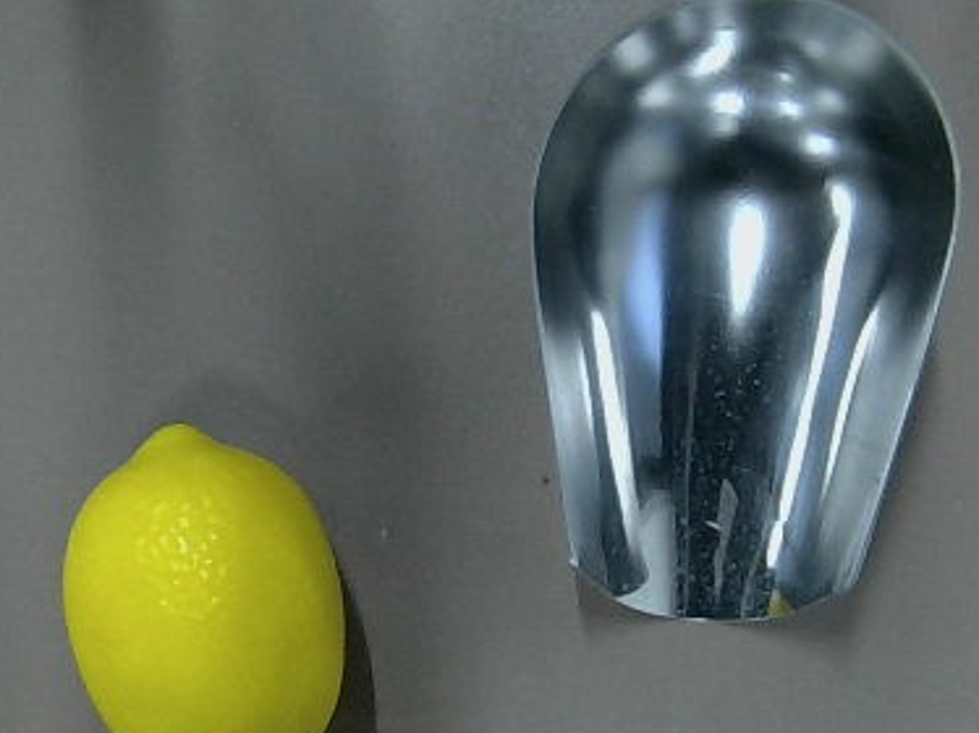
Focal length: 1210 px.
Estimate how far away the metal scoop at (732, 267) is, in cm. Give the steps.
Actual span ≈ 9.5 cm
Endpoints: (537, 267), (946, 267)
Apparent span = 946 − 537 = 409 px
Depth = focal length × actual span / apparent span = 1210 × 9.5 / 409 = 28.1 cm
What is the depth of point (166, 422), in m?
0.335
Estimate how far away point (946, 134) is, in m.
0.273
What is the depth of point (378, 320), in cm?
33.0
